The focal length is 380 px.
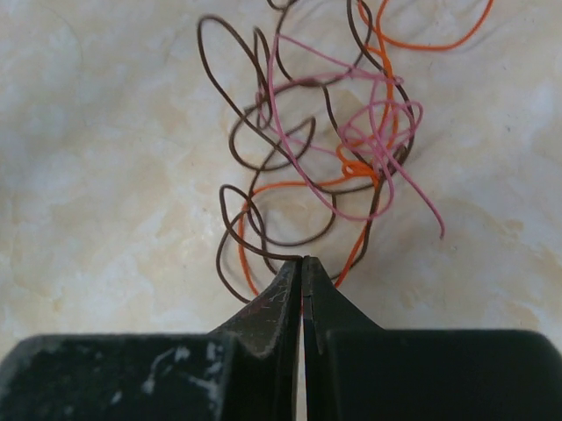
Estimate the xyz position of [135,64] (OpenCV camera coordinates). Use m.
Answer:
(-0.080, -0.081, 0.218)

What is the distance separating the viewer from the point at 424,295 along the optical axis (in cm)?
15.2

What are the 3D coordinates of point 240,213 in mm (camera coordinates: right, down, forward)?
(-19, 1, 182)

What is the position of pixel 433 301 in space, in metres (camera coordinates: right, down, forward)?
(0.063, 0.037, 0.150)

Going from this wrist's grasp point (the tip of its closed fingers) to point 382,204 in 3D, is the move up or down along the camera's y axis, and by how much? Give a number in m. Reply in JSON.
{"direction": "up", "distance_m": 0.024}

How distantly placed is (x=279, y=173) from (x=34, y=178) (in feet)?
0.468

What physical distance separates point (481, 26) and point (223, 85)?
12.7cm

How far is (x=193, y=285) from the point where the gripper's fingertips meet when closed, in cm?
6.2

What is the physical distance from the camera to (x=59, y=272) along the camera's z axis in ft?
0.674

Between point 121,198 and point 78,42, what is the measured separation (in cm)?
10.4

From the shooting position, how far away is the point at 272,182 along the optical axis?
180mm

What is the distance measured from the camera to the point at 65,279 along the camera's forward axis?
8.02 inches

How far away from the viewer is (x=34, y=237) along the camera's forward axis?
21.4 centimetres

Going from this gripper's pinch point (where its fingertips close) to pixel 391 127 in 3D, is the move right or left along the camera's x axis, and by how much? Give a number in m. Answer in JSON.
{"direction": "right", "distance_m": 0.041}

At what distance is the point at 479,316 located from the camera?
144mm

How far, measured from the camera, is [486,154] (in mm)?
154

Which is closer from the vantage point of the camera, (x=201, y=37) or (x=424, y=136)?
(x=424, y=136)

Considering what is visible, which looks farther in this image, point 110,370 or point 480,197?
point 480,197

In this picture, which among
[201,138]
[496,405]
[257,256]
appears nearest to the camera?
[496,405]

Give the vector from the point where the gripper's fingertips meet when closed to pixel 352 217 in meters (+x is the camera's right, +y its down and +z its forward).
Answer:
(0.022, -0.019, 0.018)

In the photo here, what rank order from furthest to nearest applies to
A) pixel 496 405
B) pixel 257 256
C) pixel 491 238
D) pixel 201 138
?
pixel 201 138
pixel 257 256
pixel 491 238
pixel 496 405

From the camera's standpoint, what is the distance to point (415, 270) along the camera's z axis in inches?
6.08

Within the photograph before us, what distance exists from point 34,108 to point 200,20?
0.111m

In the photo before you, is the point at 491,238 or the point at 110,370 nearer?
the point at 110,370

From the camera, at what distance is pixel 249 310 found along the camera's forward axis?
3.61 inches

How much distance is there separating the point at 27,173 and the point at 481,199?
0.238m

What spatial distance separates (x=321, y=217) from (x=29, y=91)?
193mm
